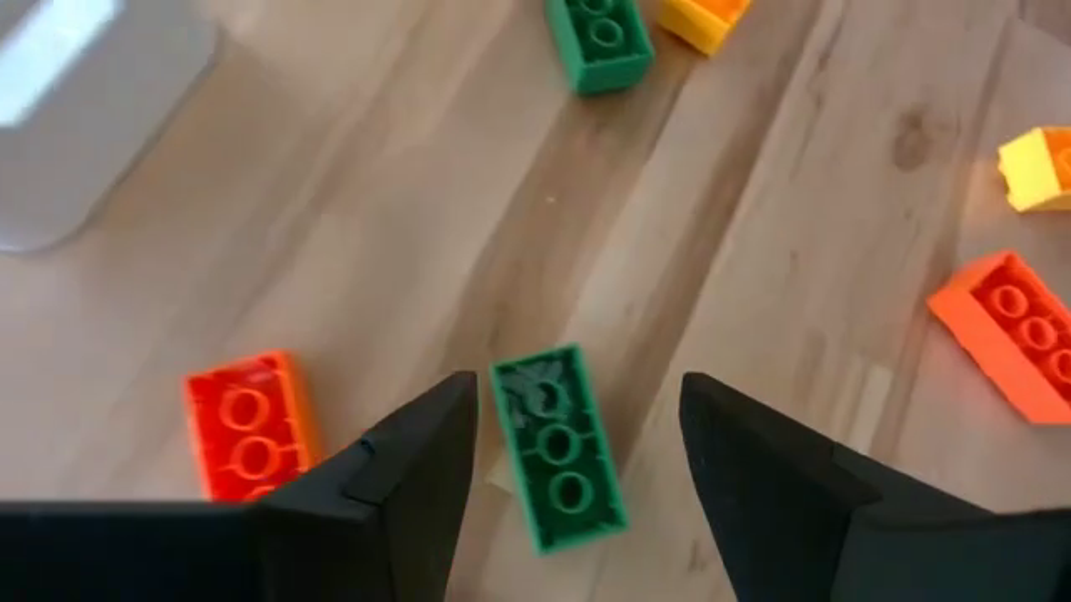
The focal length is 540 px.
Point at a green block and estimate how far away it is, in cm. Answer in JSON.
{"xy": [556, 443], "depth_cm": 18.9}
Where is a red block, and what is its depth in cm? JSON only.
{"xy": [248, 425], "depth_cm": 17.6}
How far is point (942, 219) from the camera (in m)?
0.246
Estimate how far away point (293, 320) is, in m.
0.204
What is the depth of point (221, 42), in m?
0.227
